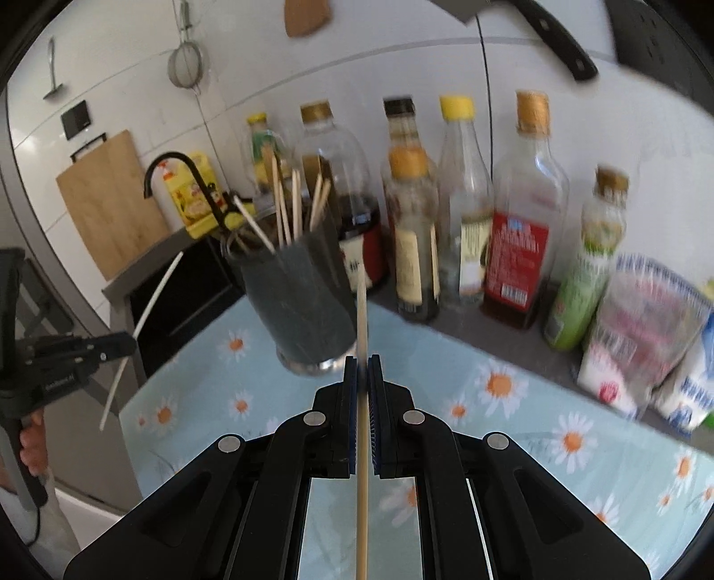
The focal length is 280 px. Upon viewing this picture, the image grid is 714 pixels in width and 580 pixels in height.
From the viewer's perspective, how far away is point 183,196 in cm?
62.0

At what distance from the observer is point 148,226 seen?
1.980ft

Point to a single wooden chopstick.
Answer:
(362, 321)

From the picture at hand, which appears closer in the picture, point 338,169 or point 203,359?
point 338,169

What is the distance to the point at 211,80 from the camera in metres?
0.457

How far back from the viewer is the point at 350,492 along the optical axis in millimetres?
199

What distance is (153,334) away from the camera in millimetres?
642

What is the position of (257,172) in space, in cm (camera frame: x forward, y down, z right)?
(44.7, -22.8, -18.2)

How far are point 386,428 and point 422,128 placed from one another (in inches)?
12.43

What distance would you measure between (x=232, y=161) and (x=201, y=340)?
1.745 ft

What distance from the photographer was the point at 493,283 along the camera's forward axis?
278 millimetres

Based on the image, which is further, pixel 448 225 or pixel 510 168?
pixel 448 225

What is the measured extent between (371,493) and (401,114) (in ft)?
1.166

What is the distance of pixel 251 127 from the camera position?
1.305ft

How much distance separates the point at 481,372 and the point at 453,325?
0.072 metres

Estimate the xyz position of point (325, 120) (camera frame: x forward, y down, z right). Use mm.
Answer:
(254, -192, -34)

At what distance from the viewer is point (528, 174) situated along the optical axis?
18.8 cm

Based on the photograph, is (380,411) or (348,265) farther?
(348,265)
